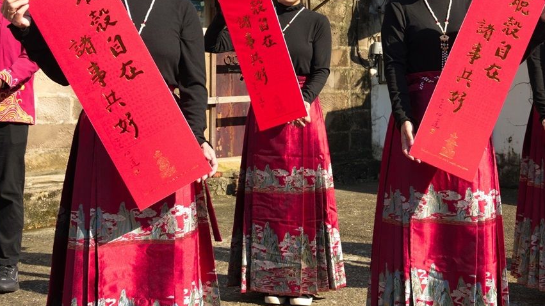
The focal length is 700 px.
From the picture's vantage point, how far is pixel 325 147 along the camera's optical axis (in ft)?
12.5

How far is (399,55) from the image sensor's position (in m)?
2.67

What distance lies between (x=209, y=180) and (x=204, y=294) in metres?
4.27

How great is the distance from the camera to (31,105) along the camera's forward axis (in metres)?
4.00

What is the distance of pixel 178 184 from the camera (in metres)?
2.26

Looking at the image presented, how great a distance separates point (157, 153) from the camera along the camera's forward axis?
2265mm

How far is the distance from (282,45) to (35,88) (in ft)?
11.0

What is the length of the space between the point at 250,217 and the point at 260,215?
0.24 ft

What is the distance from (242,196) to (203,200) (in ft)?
4.21

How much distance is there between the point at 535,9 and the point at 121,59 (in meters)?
1.48

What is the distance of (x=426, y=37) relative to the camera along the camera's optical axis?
2.64 metres

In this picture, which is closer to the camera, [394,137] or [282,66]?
[394,137]

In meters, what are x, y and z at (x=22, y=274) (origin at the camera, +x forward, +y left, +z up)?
(4.35, 1.45, -0.69)

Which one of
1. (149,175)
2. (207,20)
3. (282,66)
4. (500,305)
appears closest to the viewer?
(149,175)

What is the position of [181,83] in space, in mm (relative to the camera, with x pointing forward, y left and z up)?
(2452, 311, 244)

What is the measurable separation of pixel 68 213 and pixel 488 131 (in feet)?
4.86

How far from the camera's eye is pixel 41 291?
3956 millimetres

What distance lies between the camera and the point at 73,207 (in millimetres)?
2396

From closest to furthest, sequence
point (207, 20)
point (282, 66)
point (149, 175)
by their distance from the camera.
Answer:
point (149, 175), point (282, 66), point (207, 20)

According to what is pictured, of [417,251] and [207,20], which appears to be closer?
[417,251]

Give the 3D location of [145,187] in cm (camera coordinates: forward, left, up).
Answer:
(223, 39, -10)

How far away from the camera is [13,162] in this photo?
3962 mm

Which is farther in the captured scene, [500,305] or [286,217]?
[286,217]
